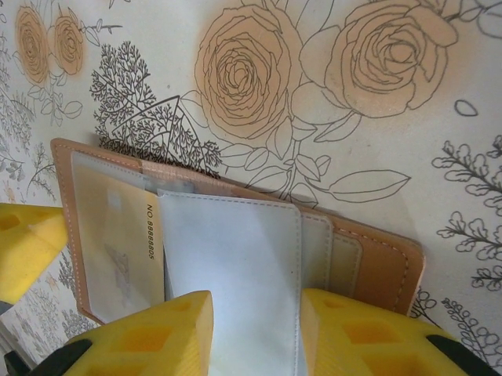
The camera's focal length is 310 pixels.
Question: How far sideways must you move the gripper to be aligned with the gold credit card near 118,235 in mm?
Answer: left by 63

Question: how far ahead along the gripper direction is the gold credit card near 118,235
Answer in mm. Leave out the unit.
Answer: 49

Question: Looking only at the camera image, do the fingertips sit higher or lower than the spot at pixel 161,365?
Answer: higher

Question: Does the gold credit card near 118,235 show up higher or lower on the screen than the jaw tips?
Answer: higher

